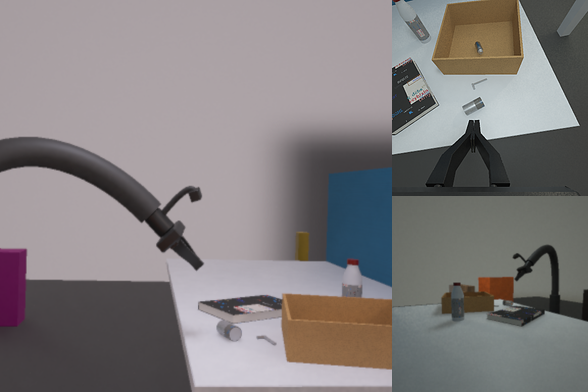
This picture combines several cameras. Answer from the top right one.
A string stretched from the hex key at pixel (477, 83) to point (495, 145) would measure 73.4 centimeters.
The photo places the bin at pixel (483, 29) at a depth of 42.4 centimeters.
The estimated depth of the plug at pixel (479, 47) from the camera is 36.0 centimeters.
